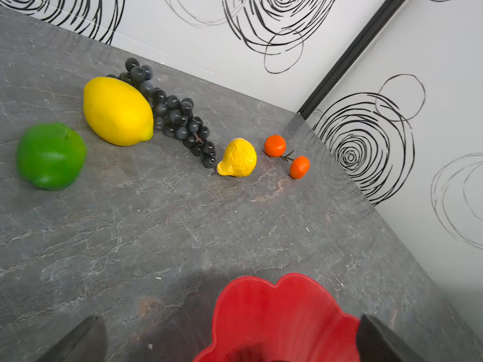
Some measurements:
- Which of the gripper's sides, left or right, faces away from the yellow lemon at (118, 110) from the wrist camera's view?
- Right.
- Would the yellow lemon sit on the right once the photo is rotated through 180 degrees?
- Yes.
